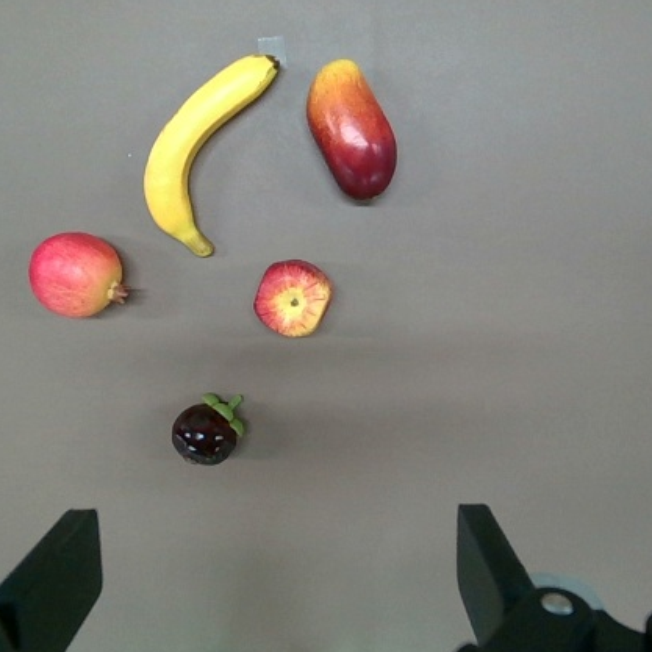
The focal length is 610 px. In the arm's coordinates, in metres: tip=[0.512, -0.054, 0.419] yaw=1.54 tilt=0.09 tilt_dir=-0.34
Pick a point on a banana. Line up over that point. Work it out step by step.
Banana: at (241, 82)
Spot straight below the gripper: (319, 291)
Gap right in the image: about -0.065 m
Gap up in the image: about 0.181 m
Image right, in the arm's axes = (cos(yaw), sin(yaw)) = (cos(1.54), sin(1.54)) = (0.031, 1.000)
Image up, in the arm's axes = (-sin(yaw), cos(yaw)) = (-1.000, 0.031)
Move = gap right * image right + gap up * image up = -0.065 * (0.031, 1.000) + 0.181 * (-1.000, 0.031) = (-0.183, -0.059) m
Target = tip + move = (0.512, -0.054) + (-0.183, -0.059) = (0.329, -0.113) m
Distance to move = sqrt((-0.183)^2 + (-0.059)^2) = 0.192 m
Lined up before moving (within 0.02 m)? 0.192 >= 0.02, so no
